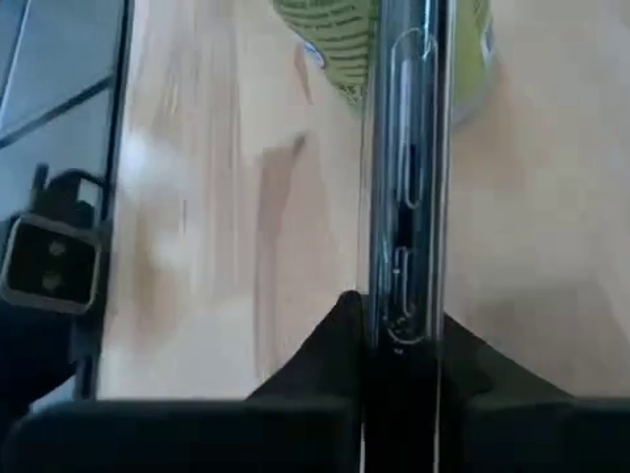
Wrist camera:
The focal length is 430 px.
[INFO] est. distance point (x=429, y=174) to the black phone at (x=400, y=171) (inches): 0.2
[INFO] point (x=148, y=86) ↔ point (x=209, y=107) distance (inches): 2.6
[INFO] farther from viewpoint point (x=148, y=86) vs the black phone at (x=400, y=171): point (x=148, y=86)
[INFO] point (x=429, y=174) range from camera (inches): 2.5
